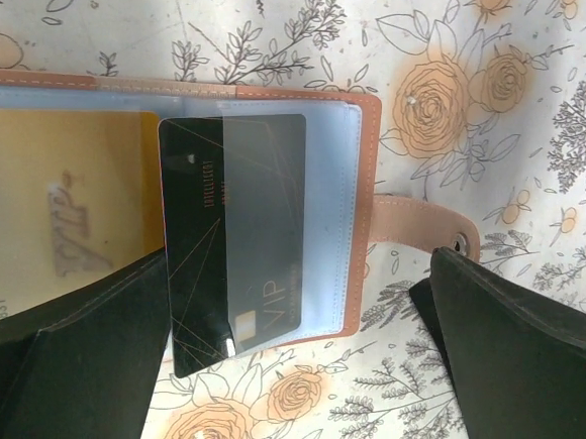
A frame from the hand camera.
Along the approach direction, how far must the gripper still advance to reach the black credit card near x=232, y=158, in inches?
0.7 inches
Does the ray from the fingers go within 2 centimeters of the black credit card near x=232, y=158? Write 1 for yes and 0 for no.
0
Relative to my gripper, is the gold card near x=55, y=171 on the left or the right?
Left
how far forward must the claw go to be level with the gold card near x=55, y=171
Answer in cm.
0.8 centimeters
